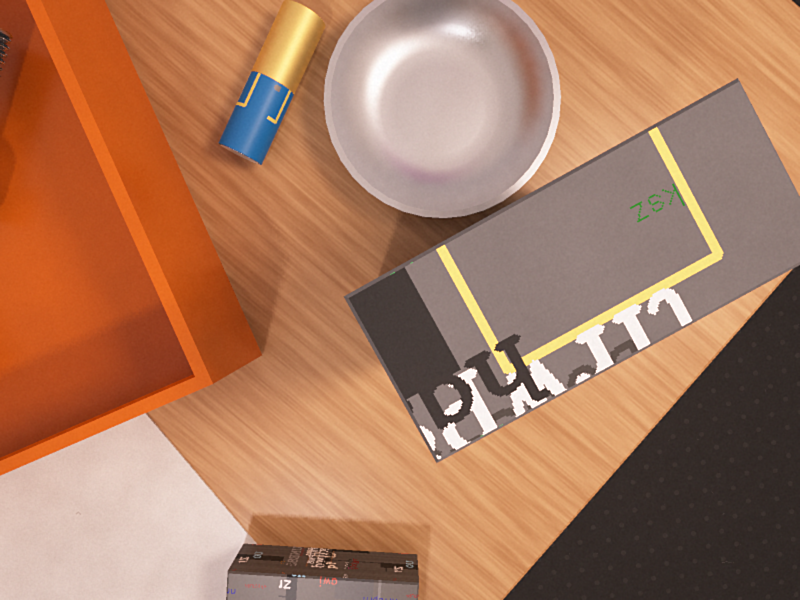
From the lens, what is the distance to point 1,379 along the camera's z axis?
281 millimetres

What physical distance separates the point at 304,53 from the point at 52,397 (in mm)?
200

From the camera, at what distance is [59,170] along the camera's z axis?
277 mm

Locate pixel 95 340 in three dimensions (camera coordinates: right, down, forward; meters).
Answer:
(-0.144, 0.019, 0.280)

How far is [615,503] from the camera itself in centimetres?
109.6

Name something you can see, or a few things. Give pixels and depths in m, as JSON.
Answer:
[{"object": "bowl", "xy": [442, 103], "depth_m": 0.276}, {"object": "box", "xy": [584, 271], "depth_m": 0.121}]

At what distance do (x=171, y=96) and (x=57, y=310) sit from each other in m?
0.115

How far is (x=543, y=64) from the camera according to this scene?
10.26 inches

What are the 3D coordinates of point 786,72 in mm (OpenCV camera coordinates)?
(183, -108, 279)

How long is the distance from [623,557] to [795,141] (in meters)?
1.017

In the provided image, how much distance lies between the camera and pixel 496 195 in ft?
0.858

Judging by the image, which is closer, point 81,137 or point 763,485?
point 81,137

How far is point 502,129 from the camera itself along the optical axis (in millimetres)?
275

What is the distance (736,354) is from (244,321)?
106.7cm

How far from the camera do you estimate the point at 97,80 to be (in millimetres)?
223

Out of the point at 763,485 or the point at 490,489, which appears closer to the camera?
the point at 490,489

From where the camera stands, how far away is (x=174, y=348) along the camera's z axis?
28.0cm
